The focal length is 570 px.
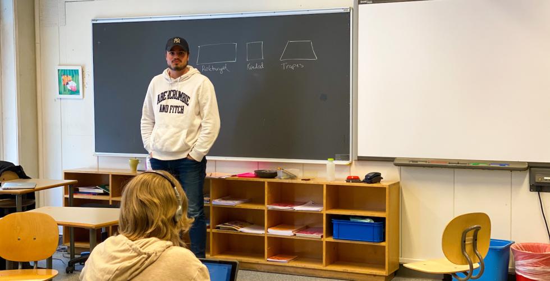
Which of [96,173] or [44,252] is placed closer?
[44,252]

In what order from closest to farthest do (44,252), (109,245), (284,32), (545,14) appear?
(109,245) < (44,252) < (545,14) < (284,32)

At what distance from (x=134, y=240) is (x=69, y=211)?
208 centimetres

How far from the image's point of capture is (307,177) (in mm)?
4594

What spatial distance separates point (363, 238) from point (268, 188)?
2.71 ft

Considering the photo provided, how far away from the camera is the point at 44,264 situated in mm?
4465

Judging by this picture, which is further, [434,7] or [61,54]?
[61,54]

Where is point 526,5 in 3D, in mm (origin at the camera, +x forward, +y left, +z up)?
(3936, -1735, 932)

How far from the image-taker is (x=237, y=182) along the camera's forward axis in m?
4.88

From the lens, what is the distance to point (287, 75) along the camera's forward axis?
15.1ft

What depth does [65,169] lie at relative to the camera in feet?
17.9

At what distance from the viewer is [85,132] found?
212 inches

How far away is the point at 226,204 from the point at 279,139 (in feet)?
2.22

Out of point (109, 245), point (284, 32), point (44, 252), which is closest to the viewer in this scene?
point (109, 245)

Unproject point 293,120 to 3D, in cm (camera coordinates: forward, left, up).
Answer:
(459, -15, 16)

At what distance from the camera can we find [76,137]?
5.43 metres

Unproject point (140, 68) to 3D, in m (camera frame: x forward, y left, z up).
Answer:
(5.09, 1.20, 0.64)

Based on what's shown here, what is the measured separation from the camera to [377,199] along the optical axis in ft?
14.5

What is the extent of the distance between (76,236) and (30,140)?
106 centimetres

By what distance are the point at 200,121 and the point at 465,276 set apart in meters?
2.03

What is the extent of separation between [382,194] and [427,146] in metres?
0.52

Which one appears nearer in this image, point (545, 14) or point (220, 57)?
point (545, 14)

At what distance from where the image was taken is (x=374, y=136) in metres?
4.38
